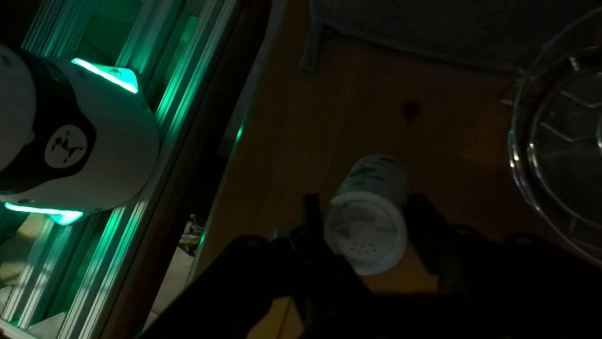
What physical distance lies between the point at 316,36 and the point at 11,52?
0.222 m

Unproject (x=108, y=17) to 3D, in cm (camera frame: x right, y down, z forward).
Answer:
(-23.4, -18.6, 41.7)

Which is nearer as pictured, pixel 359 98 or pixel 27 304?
pixel 359 98

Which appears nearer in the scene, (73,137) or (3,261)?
(73,137)

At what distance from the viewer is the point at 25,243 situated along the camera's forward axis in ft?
1.366

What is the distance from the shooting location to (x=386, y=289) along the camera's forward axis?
254mm

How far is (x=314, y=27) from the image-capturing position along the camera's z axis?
26.8cm

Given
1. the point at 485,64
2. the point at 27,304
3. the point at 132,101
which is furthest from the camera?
the point at 27,304

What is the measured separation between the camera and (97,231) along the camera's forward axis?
41.0 centimetres

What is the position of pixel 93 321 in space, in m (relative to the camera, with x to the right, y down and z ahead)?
(-0.227, 0.162, 0.376)

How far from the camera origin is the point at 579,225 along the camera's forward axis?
239 mm

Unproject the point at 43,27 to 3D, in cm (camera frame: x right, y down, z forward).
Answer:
(-30.3, -16.9, 40.5)

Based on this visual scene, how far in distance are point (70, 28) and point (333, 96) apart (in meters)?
0.344

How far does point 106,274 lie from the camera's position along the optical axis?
1.255ft

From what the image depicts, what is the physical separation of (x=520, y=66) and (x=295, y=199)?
0.195 metres

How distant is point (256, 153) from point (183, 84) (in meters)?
0.173

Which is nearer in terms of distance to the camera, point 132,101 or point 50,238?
point 132,101

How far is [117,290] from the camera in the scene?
0.387 metres

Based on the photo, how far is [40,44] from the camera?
403 mm

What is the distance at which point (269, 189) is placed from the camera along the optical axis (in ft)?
0.884

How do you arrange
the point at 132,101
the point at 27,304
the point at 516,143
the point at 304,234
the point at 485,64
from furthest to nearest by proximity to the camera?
the point at 27,304 > the point at 132,101 > the point at 485,64 > the point at 516,143 > the point at 304,234

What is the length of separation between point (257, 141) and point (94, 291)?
0.889 feet

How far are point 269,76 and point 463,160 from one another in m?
0.163
